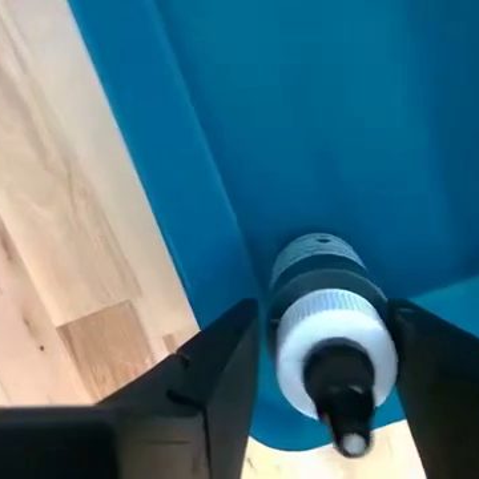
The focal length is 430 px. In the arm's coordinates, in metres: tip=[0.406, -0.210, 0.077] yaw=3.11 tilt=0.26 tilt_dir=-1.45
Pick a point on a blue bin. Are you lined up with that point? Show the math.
Blue bin: at (467, 132)
Going straight down, the gripper lands at: (326, 314)
Error right in the image ~ 0.060 m
Error up in the image ~ 0.056 m
Image right, in the arm's axes = (cos(yaw), sin(yaw)) = (cos(3.11), sin(3.11)) = (-1.000, 0.032)
Image up, in the arm's axes = (-sin(yaw), cos(yaw)) = (-0.032, -1.000)
Move = error right * image right + error up * image up = 0.060 * (-1.000, 0.032) + 0.056 * (-0.032, -1.000) = (-0.062, -0.054) m
Target = tip + move = (0.406, -0.210) + (-0.062, -0.054) = (0.344, -0.264) m
Length of the move = sqrt((-0.062)**2 + (-0.054)**2) = 0.082 m
Lined up (within 0.02 m)? 0.082 >= 0.02, so no
